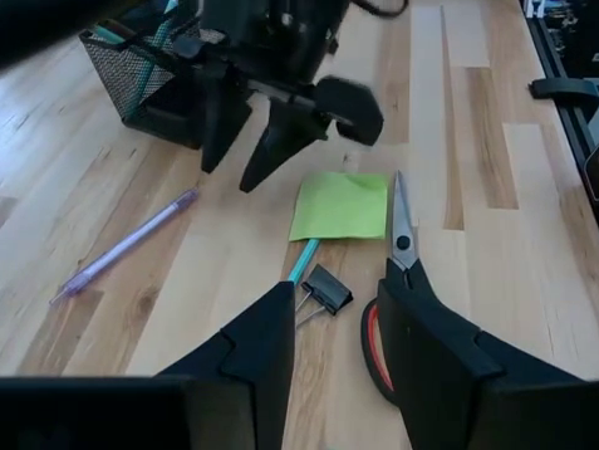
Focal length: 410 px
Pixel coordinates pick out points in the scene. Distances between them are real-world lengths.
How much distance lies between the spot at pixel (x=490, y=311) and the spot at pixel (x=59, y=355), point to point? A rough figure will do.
297 mm

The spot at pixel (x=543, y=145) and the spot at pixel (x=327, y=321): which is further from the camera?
the spot at pixel (x=543, y=145)

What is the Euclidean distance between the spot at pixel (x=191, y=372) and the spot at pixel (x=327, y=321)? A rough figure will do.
226 mm

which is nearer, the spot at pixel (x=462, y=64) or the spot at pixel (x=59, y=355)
the spot at pixel (x=59, y=355)

